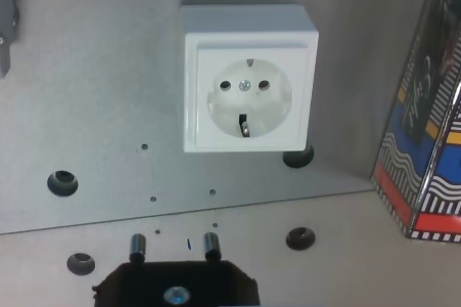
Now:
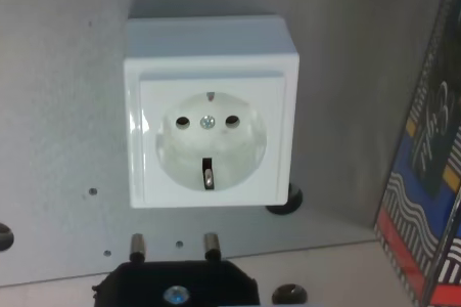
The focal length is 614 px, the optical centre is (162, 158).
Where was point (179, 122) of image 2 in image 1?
[222, 85]
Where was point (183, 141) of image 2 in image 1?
[225, 100]
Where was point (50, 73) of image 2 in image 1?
[117, 48]
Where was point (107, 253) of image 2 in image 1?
[153, 199]
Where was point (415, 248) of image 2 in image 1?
[404, 187]
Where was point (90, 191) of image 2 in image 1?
[142, 146]
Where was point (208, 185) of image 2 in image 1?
[245, 134]
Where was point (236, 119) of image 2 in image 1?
[267, 83]
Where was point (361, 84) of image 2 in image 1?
[363, 60]
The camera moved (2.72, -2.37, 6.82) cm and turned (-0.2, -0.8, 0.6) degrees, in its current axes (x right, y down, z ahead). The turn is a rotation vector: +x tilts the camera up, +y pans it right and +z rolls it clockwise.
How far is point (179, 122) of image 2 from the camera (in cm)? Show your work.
Same point in image 1: (222, 85)
Lens distortion: small
Corrected for the turn = (222, 85) rotated by (0.2, 0.8, -0.6) degrees = (230, 82)
Shift in x = 230 − 179 = 51 px
Pixels from centre = 230 − 162 = 68 px
Depth = (focal length × move right − pixels from centre × move ahead) ÷ shift = (614 × 2.72 − 68 × 6.82) ÷ 51 = (1670.08 − 463.76) ÷ 51 = 1206.32 ÷ 51 = 23.7 cm
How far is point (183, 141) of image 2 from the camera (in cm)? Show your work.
Same point in image 1: (225, 100)
Lens distortion: small
Corrected for the turn = (225, 100) rotated by (0.2, 0.8, -0.6) degrees = (233, 97)
Shift in x = 233 − 183 = 50 px
Pixels from centre = 233 − 162 = 71 px
Depth = (focal length × move right − pixels from centre × move ahead) ÷ shift = (614 × 2.72 − 71 × 6.82) ÷ 50 = (1670.08 − 484.22) ÷ 50 = 1185.86 ÷ 50 = 23.7 cm
